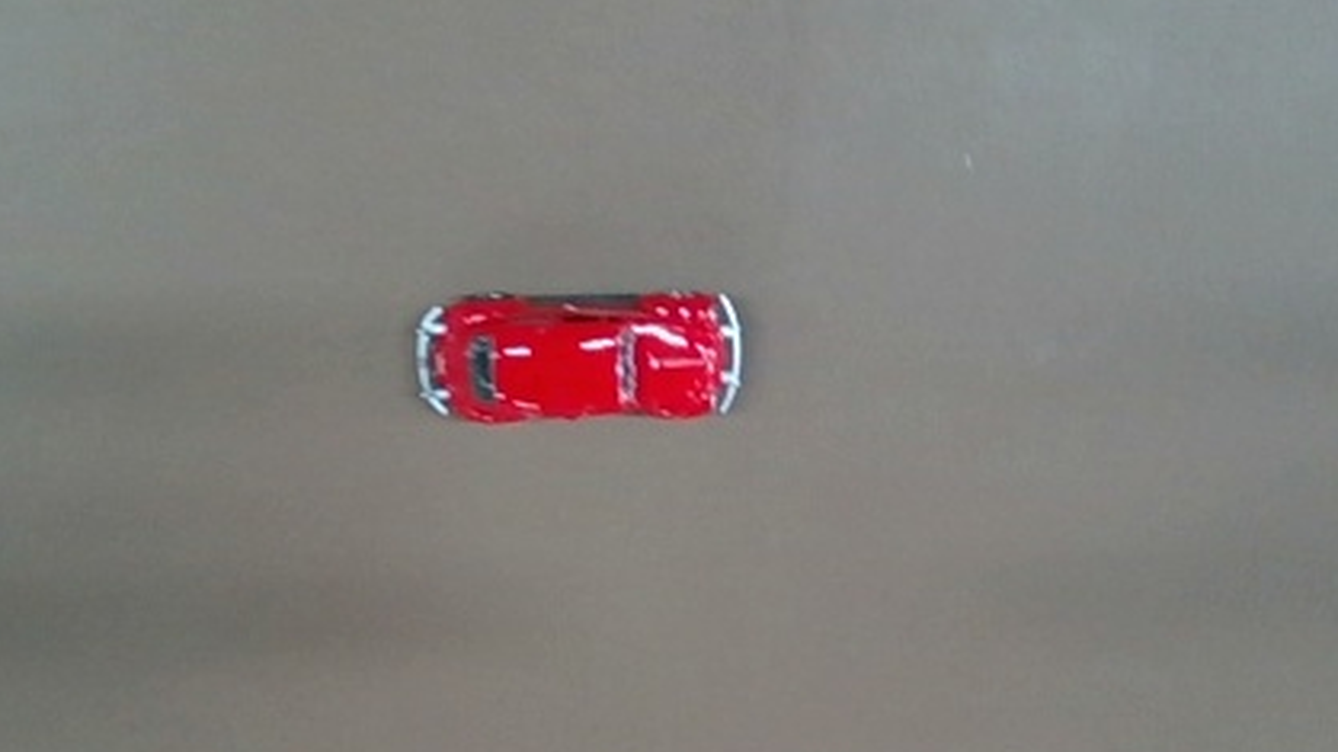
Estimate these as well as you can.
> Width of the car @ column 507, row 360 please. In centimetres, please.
About 4.4cm.
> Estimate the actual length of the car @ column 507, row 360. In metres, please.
About 0.119m.
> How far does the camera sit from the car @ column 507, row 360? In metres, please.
About 0.440m.
